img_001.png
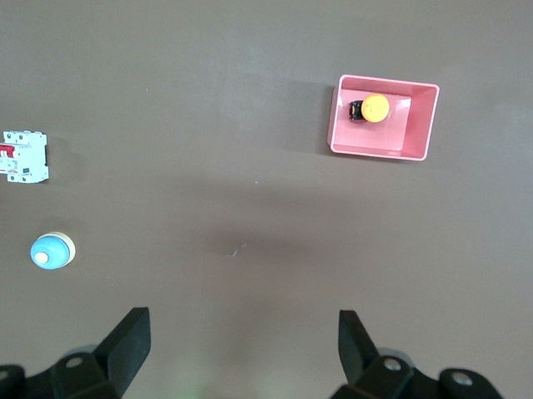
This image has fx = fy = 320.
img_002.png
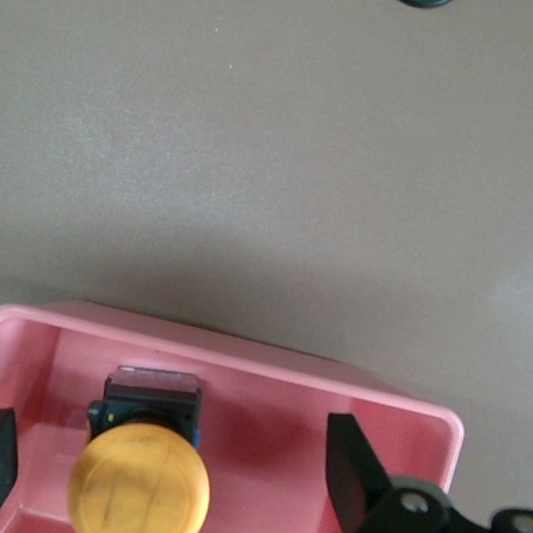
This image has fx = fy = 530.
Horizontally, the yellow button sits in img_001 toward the right.
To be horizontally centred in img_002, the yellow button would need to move right.
